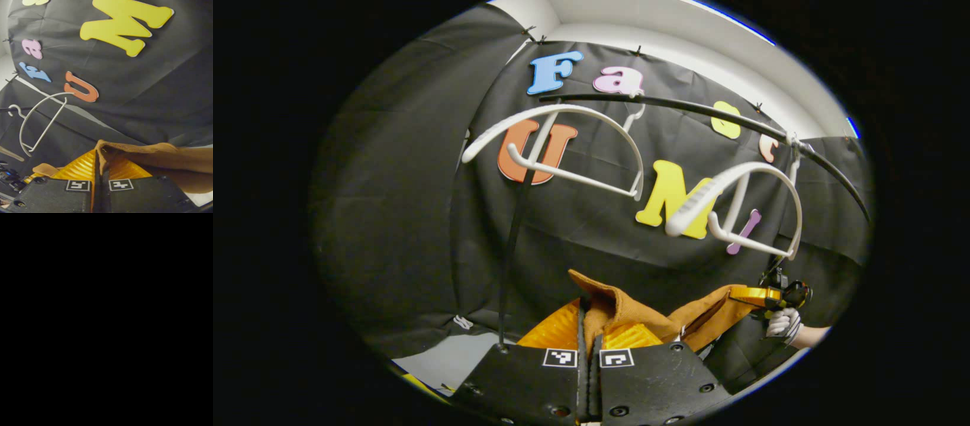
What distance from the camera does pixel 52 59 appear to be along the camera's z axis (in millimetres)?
642

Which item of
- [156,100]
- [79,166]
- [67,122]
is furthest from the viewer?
[67,122]

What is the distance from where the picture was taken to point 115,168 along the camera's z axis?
0.317 ft

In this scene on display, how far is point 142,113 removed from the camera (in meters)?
0.766

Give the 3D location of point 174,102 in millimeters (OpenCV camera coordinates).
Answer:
(395, -30, 620)

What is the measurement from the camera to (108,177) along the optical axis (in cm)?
8.2

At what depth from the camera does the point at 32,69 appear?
0.742 meters

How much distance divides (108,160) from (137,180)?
0.047 m

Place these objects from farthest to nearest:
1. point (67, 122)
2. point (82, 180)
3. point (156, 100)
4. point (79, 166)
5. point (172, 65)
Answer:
point (67, 122)
point (156, 100)
point (172, 65)
point (79, 166)
point (82, 180)

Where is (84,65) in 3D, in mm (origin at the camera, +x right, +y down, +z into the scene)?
(-115, -254, 631)

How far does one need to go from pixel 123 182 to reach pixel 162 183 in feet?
0.094

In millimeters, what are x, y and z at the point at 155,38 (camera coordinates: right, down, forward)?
(197, -309, 375)

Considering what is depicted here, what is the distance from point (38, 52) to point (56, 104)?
0.458 m

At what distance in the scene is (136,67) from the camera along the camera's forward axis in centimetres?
55.3

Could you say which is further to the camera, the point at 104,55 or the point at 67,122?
the point at 67,122

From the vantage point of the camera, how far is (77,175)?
83mm

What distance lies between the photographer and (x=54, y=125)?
3.112 ft

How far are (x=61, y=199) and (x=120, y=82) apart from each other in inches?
25.56

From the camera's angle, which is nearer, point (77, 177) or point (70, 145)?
point (77, 177)

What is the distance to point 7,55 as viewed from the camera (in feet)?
3.589

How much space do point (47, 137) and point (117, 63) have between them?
0.949m

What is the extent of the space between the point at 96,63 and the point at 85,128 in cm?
61.0

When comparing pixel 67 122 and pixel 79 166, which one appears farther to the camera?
pixel 67 122
